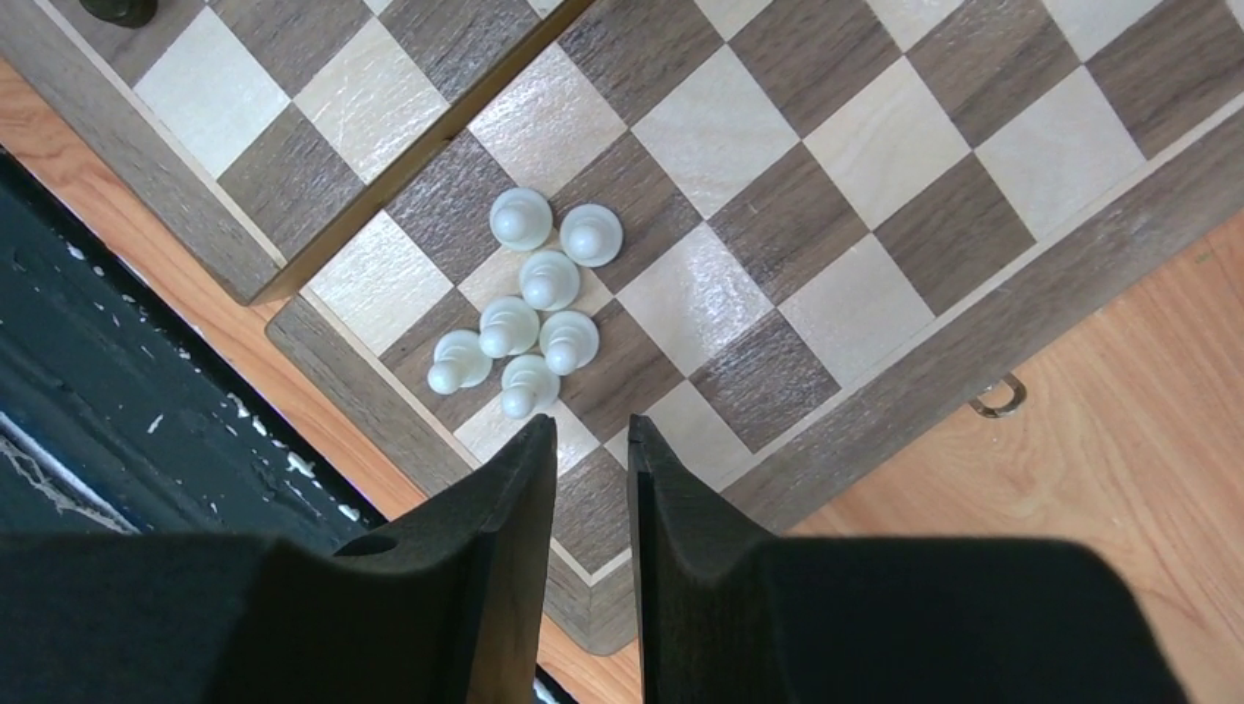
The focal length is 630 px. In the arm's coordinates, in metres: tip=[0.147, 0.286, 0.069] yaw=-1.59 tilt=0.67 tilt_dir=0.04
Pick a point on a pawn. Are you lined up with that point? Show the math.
Pawn: pixel (528, 382)
Going straight down, the gripper lands at: (599, 399)
Offset right in the picture ≈ -0.018 m
Offset up in the picture ≈ 0.006 m
Picture right, in the arm's axes = (cos(yaw), sin(yaw)) = (cos(-1.59), sin(-1.59)) = (-0.019, -1.000)
Picture up, in the arm's axes = (-sin(yaw), cos(yaw)) = (1.000, -0.019)
Move = offset right · picture right + offset up · picture up = -0.018 · (-0.019, -1.000) + 0.006 · (1.000, -0.019) = (0.006, 0.018) m
Target = tip + move = (0.147, 0.286) + (0.006, 0.018) = (0.153, 0.304) m
Distance to move = √(0.006² + 0.018²) = 0.019 m
Lined up (within 0.02 m)? 0.019 < 0.02, so yes
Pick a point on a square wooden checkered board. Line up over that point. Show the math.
Square wooden checkered board: pixel (895, 175)
Going straight down, the gripper lands at: (599, 399)
Offset right in the picture ≈ 0.075 m
Offset up in the picture ≈ 0.060 m
Picture right, in the arm's axes = (cos(yaw), sin(yaw)) = (cos(-1.59), sin(-1.59)) = (-0.019, -1.000)
Picture up, in the arm's axes = (-sin(yaw), cos(yaw)) = (1.000, -0.019)
Move = offset right · picture right + offset up · picture up = 0.075 · (-0.019, -1.000) + 0.060 · (1.000, -0.019) = (0.059, -0.076) m
Target = tip + move = (0.147, 0.286) + (0.059, -0.076) = (0.206, 0.210) m
Distance to move = √(0.059² + (-0.076)²) = 0.096 m
Lined up already (within 0.02 m)? 0.096 ≥ 0.02, so no
